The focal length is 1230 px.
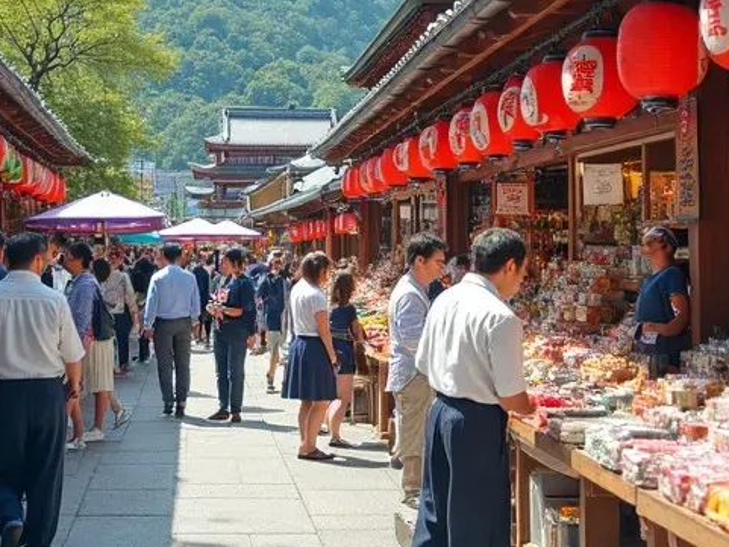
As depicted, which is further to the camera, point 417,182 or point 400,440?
point 417,182

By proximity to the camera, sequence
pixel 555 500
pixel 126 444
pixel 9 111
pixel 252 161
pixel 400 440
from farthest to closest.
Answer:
pixel 252 161 → pixel 9 111 → pixel 126 444 → pixel 400 440 → pixel 555 500

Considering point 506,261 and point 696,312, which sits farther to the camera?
point 696,312

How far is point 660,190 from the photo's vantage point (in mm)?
10040

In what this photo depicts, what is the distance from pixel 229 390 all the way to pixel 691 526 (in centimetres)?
1004

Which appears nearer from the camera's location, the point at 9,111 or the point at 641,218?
the point at 641,218

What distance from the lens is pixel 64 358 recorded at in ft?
25.1

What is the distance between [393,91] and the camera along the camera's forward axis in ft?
43.9

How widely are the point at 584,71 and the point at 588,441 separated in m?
2.35

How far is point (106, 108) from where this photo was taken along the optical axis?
124ft

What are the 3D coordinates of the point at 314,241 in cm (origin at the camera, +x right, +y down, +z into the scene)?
(-152, -96, 3737)

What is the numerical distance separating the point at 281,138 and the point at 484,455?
58097 millimetres

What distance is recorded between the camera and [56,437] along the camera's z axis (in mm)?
7596

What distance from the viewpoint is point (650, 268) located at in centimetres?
1001

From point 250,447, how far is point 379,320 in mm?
2943

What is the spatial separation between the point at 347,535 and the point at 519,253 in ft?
10.3

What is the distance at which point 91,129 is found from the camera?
122 ft

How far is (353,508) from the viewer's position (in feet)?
32.6

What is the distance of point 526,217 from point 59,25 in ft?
87.2

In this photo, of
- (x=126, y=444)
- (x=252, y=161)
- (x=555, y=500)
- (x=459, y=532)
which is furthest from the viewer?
(x=252, y=161)

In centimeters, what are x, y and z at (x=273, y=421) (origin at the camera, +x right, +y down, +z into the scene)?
(-111, 178, 1506)

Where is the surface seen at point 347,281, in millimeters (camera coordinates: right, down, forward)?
(-175, 71, 12499)

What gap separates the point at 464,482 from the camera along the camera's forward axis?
656 cm
